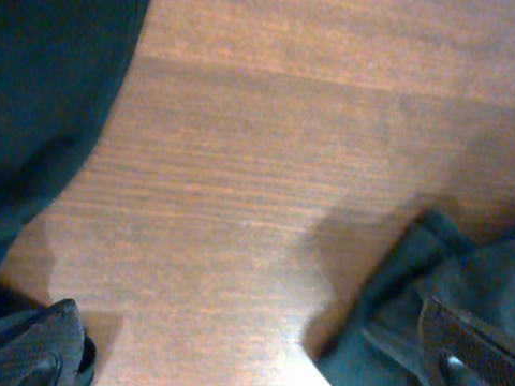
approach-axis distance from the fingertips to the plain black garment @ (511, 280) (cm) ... 10.4
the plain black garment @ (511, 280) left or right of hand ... right
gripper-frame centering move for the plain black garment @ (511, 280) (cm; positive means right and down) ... [16.7, 7.5]
